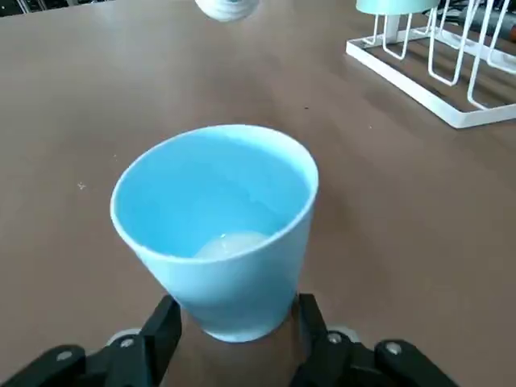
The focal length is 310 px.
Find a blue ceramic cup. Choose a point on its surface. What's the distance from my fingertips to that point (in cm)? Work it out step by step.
Where the fingertips would meet: pixel (241, 304), depth ≈ 15.6 cm
Blue ceramic cup: pixel (217, 233), depth ≈ 17.2 cm
Ahead = object depth - fingertip depth = 17.2 - 15.6 = 1.6 cm
Right of the fingertips ≈ -1.4 cm
Down from the fingertips ≈ -3.3 cm
Distance = √(ahead² + right² + down²) = √(1.6² + (-1.4)² + (-3.3)²) = 3.9 cm
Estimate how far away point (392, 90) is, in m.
0.339
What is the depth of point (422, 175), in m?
0.234
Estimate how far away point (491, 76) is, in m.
0.336
